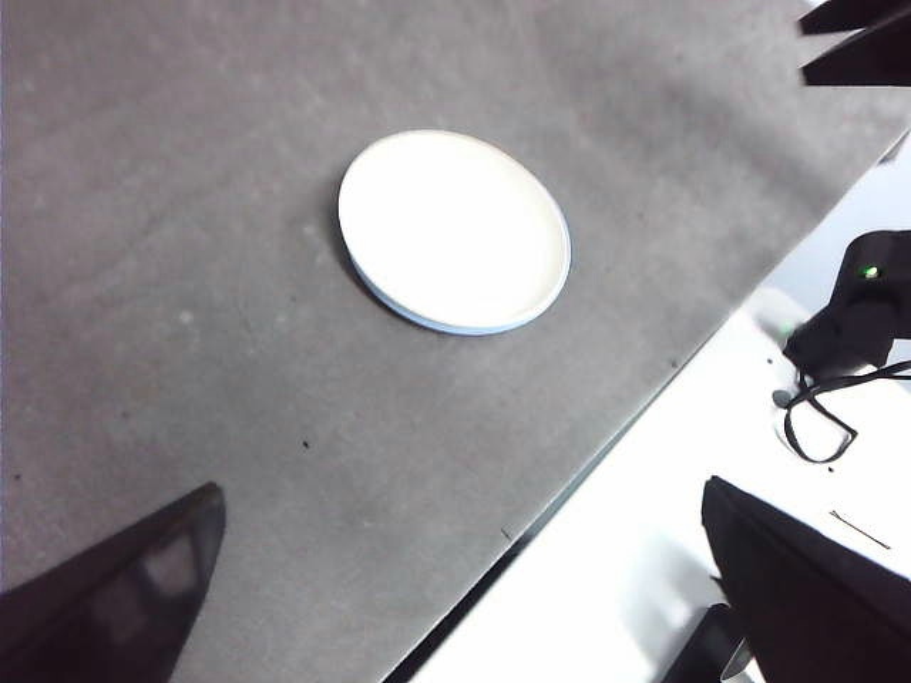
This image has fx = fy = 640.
(1) Edge to edge, how wide is the white plate at column 457, row 235?
Solution: 19.9cm
